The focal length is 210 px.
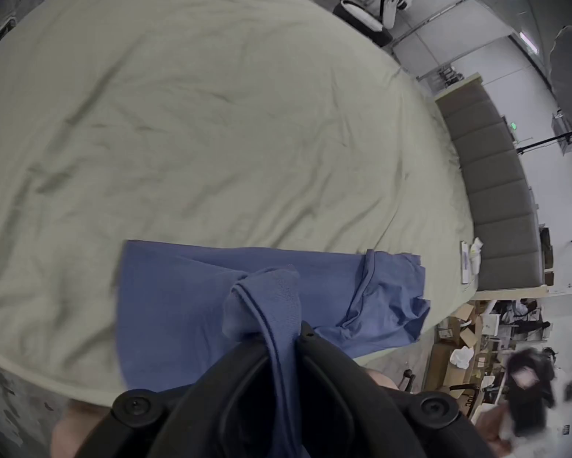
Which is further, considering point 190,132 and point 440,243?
point 440,243

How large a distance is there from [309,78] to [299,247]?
1.125ft

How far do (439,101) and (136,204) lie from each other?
4.958 feet

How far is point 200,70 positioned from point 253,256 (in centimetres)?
29.2

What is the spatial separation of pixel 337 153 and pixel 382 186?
0.395 feet

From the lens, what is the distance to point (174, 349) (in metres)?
0.164

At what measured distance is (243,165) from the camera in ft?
0.814

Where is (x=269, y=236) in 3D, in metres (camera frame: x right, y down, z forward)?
(-0.019, 0.009, 0.245)

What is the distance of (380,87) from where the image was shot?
20.37 inches

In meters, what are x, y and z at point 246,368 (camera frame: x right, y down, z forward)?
(-0.015, 0.053, 0.068)

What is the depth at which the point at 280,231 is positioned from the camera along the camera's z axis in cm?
25.4

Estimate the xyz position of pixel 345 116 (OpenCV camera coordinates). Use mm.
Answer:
(120, -229, 375)

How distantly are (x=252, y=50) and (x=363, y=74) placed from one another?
0.365 m

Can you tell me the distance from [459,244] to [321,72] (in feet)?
2.295

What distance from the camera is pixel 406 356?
117.6 cm

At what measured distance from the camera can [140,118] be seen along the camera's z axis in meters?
0.193

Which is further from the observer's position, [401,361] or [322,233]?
[401,361]

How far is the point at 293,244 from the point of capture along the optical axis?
25.8 cm

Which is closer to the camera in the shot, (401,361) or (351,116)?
(351,116)

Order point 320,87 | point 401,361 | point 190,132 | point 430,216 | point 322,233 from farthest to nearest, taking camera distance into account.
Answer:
1. point 401,361
2. point 430,216
3. point 320,87
4. point 322,233
5. point 190,132

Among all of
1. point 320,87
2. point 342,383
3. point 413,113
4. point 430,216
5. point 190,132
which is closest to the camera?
point 342,383

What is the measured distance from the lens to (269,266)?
23.1 cm

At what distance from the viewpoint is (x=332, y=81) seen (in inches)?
15.40
